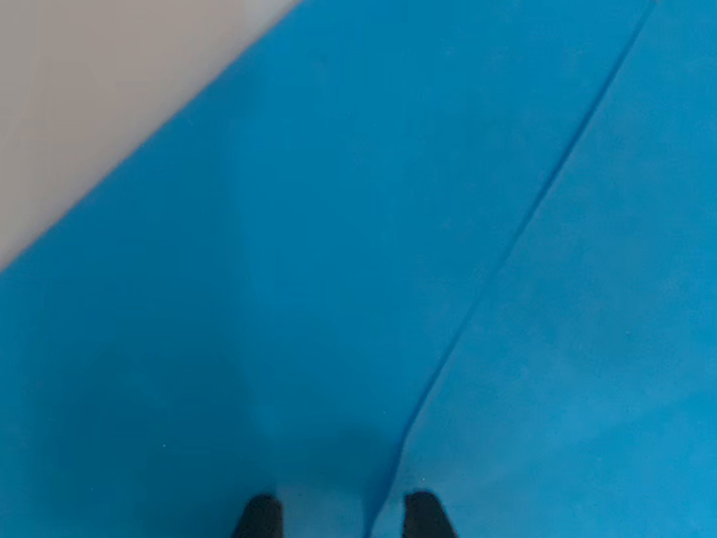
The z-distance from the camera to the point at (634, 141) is 101 millimeters.
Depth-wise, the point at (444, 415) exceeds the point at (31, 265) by 23 millimeters.
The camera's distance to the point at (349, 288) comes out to 93 millimeters.
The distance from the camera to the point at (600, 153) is 100 millimeters.
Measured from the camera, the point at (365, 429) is 100 millimeters away.
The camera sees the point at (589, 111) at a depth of 97 millimeters.
